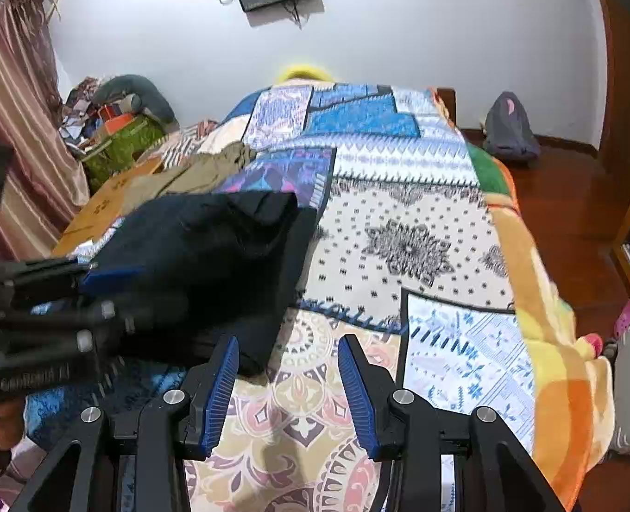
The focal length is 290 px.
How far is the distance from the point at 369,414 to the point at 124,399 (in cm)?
16.8

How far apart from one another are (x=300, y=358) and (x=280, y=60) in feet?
5.47

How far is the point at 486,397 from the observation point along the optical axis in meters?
0.17

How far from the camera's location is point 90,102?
1.29 meters

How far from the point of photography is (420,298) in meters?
0.25

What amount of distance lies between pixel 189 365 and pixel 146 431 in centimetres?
11.8

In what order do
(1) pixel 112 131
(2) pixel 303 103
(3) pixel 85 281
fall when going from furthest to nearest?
(1) pixel 112 131 > (2) pixel 303 103 > (3) pixel 85 281

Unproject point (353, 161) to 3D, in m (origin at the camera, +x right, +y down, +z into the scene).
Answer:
(0.062, -0.149, 0.430)

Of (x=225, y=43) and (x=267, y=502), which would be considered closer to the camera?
(x=267, y=502)

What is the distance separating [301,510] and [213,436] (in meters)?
0.10

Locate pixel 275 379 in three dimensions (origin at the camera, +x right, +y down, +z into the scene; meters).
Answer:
(-0.023, 0.076, 0.164)

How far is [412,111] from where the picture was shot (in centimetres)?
52.7

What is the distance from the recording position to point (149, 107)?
1434mm

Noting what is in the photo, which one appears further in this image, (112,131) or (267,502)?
(112,131)

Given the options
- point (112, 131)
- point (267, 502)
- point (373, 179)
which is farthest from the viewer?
point (112, 131)

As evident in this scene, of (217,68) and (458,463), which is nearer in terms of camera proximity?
(458,463)

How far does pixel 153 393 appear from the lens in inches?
5.82

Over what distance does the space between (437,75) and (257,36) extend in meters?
1.02

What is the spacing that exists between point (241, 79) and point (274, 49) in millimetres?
282

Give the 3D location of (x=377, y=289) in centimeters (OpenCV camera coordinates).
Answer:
(5.5, 2.9, 24.4)

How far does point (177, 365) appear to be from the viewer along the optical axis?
16.4 cm

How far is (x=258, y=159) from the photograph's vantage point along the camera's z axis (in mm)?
466

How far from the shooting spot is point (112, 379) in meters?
0.16
